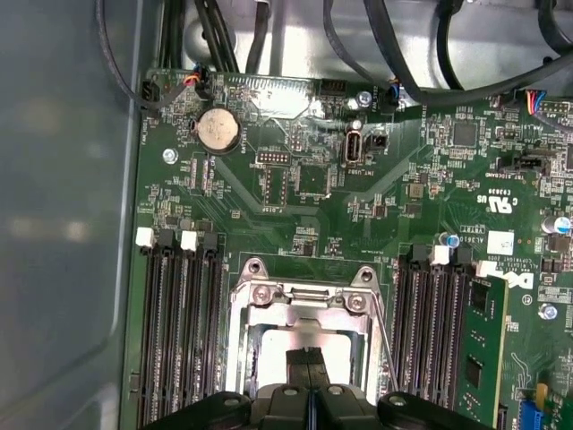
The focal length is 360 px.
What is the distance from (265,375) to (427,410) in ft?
0.301

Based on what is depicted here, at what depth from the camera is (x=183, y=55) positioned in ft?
0.634

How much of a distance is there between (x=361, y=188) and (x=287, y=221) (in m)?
0.040

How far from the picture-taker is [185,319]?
0.577ft

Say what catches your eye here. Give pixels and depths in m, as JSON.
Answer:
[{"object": "cpu", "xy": [267, 358], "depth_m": 0.170}]

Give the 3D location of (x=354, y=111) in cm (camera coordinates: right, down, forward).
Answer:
(3.5, -5.4, 17.7)

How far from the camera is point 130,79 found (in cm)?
16.8

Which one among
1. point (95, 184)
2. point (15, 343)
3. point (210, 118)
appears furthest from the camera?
point (210, 118)

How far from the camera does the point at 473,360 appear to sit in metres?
0.161

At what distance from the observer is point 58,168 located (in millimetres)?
122

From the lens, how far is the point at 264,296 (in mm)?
171

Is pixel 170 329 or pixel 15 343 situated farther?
pixel 170 329

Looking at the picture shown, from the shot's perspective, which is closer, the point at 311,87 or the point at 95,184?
the point at 95,184

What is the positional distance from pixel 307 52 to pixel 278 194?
80mm

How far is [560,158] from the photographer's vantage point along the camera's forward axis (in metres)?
0.177

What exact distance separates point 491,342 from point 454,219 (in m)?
0.059

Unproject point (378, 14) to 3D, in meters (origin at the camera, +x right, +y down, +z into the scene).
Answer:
(0.031, -0.068, 0.118)

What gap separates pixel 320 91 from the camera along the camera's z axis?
0.577 ft
